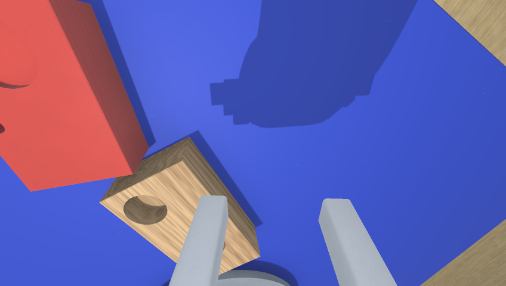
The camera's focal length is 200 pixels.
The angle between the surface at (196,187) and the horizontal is 0 degrees.
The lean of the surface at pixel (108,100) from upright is 0 degrees.
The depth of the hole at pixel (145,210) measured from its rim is 19 millimeters.
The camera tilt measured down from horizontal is 61 degrees.
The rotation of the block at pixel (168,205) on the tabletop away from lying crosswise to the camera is 65 degrees.
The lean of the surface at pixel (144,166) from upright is 0 degrees.
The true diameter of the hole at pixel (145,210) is 33 millimeters.
